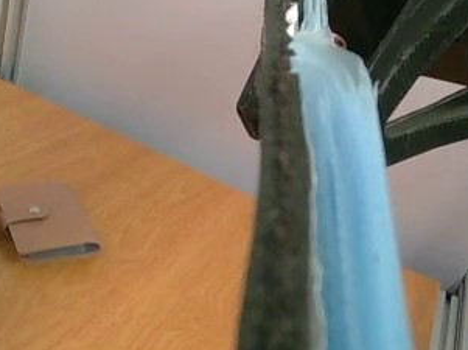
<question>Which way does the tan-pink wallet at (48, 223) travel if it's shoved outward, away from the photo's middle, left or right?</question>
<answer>left</answer>
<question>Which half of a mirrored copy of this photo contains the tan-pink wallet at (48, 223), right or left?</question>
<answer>right</answer>
